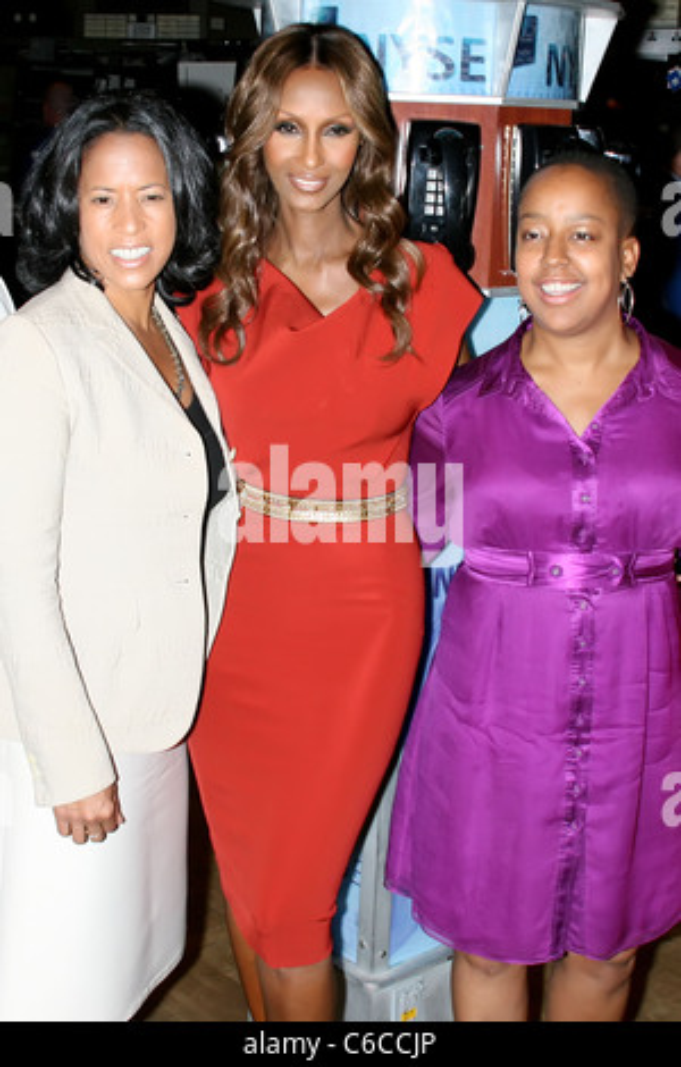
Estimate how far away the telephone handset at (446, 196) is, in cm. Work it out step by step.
Endpoints: (473, 123), (464, 272)
Physical size ~ 27.8 cm
Size in pixels = sqrt((473 - 464)**2 + (272 - 123)**2) = 149 px
Focal length ~ 1270 px
Depth = focal length * physical size / size in pixels = 1270 * 27.8 / 149 = 237.0 cm
